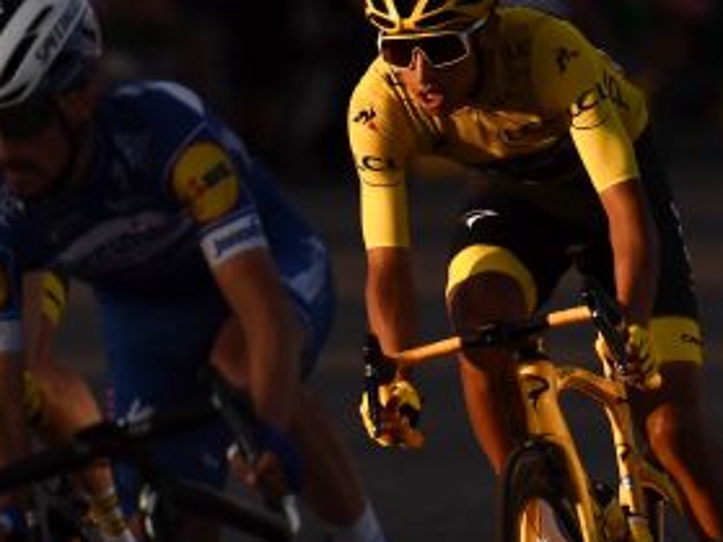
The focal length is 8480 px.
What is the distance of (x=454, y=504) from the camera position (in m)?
27.7

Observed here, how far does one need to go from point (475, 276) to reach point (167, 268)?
2290 millimetres

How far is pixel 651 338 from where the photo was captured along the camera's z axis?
1735 centimetres

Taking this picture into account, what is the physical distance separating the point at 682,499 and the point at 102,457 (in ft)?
14.0

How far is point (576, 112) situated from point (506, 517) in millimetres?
1379

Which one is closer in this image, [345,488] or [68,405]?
[345,488]

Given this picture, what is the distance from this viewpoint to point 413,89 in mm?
17193

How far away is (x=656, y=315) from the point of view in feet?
59.2

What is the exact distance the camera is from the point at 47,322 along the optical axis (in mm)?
18465

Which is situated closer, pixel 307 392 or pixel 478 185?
pixel 307 392

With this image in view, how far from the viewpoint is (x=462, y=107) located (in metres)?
17.7

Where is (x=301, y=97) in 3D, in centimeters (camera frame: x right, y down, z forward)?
(-41, -118, 5781)

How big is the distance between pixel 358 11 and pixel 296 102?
87 centimetres

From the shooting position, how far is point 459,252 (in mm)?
18063

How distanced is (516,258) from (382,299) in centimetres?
69

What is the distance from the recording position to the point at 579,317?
1657cm

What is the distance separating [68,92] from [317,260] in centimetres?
145

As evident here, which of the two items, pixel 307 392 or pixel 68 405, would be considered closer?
pixel 307 392

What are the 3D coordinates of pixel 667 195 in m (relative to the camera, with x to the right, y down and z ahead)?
(0.66, -0.16, 18.34)

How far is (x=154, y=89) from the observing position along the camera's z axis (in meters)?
15.3

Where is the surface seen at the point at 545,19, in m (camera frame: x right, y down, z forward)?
(0.39, -0.53, 17.77)
